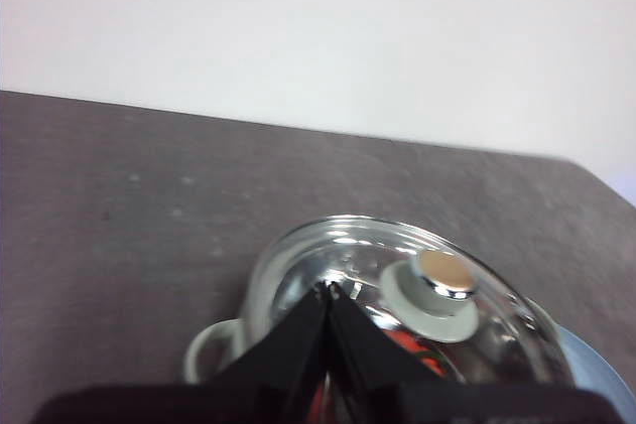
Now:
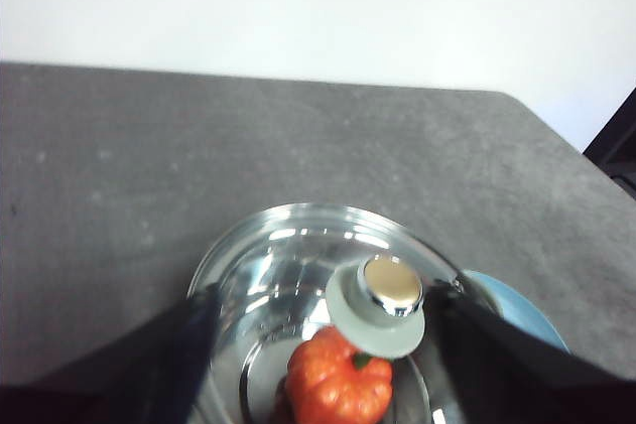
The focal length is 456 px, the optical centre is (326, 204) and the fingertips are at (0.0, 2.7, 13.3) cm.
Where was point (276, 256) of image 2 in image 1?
[333, 264]
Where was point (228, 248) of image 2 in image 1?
[290, 246]
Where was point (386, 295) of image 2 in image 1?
[439, 281]
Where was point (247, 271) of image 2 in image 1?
[304, 275]
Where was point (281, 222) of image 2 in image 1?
[340, 229]
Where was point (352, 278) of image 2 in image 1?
[407, 270]
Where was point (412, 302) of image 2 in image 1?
[464, 290]
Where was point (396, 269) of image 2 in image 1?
[449, 261]
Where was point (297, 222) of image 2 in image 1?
[355, 231]
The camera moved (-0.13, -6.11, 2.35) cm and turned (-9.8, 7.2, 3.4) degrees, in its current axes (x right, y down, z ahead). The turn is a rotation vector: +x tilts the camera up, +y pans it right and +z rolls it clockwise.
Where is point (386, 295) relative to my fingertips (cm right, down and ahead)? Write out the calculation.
In image 1: (439, 281)
Lens distortion: small
Without the rotation = (439, 281) rotated by (9.8, -7.2, -3.4) degrees = (380, 196)
Parallax in y = 196 - 295 = -99 px
Pixels from centre = 196 - 204 = -8 px
Depth = (focal length × move down - pixels from centre × move ahead) / parallax = (456 × (-6.11) - (-8) × 2.35) / (-99) = (-2786.16 - (-18.8)) / (-99) = -2767.36 / (-99) = 28.0 cm
Right of the camera = (x - centre x) × depth / focal length = (386 - 326) × 28.0 / 456 = 3.7 cm
Down from the camera = (y - centre y) × depth / focal length = (295 - 204) × 28.0 / 456 = 5.6 cm
From the fingertips = (right, down, depth) - fingertips = (3.7, 5.6, 28.0) - (0.0, 2.7, 13.3) = (3.7, 2.9, 14.7) cm
Between the fingers? no
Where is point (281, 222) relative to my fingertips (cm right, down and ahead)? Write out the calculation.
In image 1: (340, 229)
Lens distortion: small
Without the rotation = (340, 229) rotated by (9.8, -7.2, -3.4) degrees = (282, 151)
Parallax in y = 151 - 222 = -71 px
Pixels from centre = 151 - 204 = -53 px
Depth = (focal length × move down - pixels from centre × move ahead) / parallax = (456 × (-6.11) - (-53) × 2.35) / (-71) = (-2786.16 - (-124.55)) / (-71) = -2661.61 / (-71) = 37.5 cm
Right of the camera = (x - centre x) × depth / focal length = (281 - 326) × 37.5 / 456 = -3.7 cm
Down from the camera = (y - centre y) × depth / focal length = (222 - 204) × 37.5 / 456 = 1.5 cm
From the fingertips = (right, down, depth) - fingertips = (-3.7, 1.5, 37.5) - (0.0, 2.7, 13.3) = (-3.7, -1.2, 24.2) cm
Between the fingers? no
